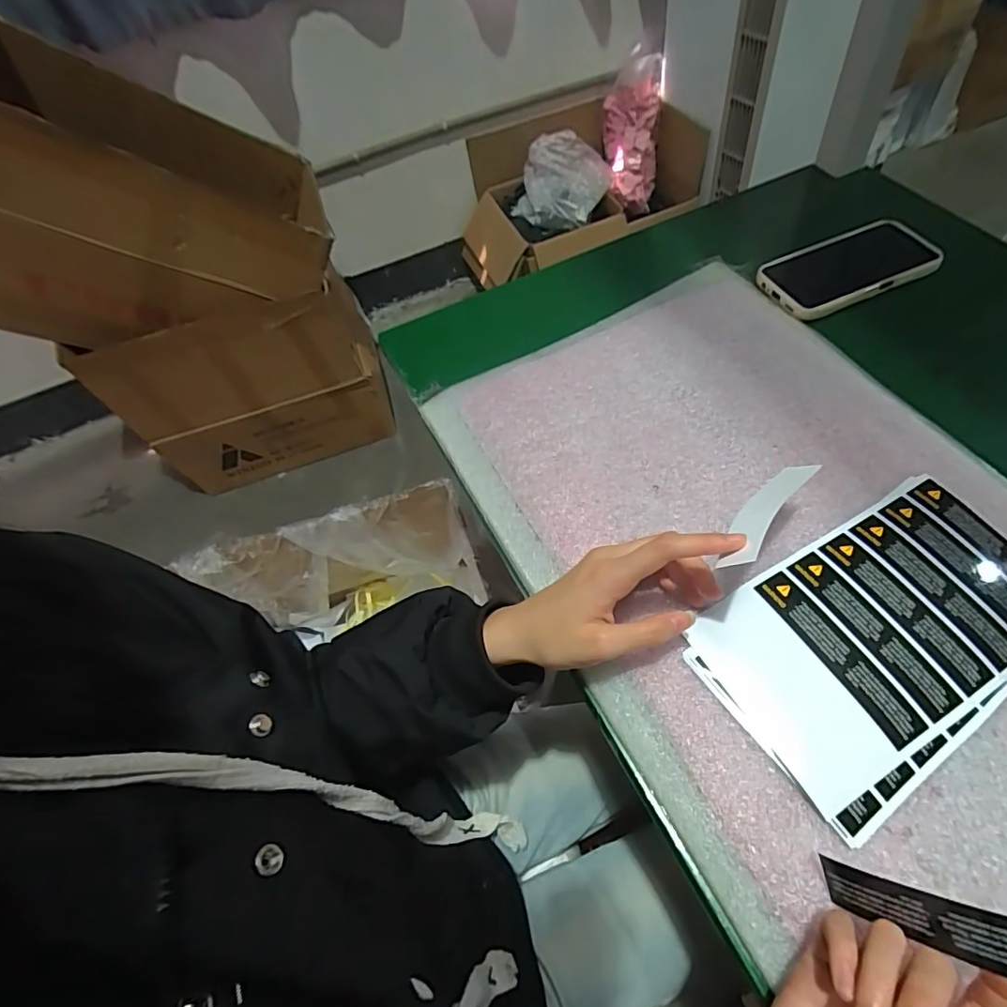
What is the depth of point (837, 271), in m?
0.52
